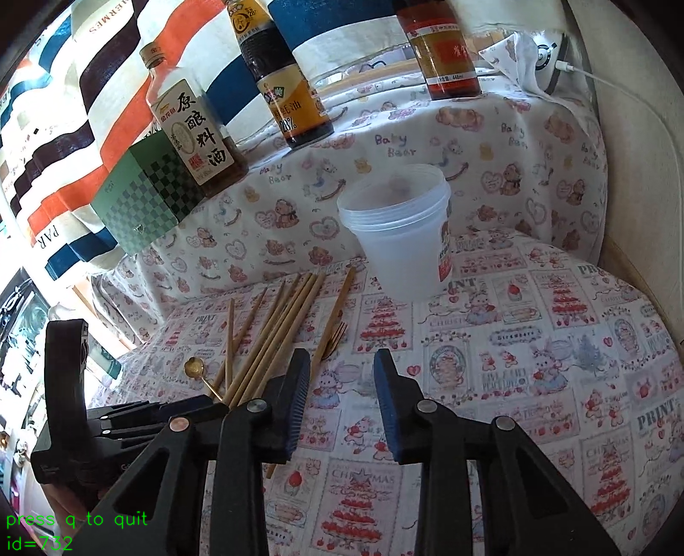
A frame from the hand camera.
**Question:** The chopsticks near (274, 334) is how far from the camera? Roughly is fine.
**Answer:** 11 inches

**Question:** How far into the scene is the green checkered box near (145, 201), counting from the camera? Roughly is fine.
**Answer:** 10 inches

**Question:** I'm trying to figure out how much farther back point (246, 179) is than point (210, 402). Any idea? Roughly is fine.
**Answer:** 3 inches

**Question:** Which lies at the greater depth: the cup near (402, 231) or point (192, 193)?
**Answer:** point (192, 193)

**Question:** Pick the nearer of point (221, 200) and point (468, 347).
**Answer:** point (468, 347)

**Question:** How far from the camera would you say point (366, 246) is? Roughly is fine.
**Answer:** 8 inches

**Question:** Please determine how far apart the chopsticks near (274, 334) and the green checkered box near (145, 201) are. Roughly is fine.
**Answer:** 10 inches

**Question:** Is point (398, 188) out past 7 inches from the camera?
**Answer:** yes

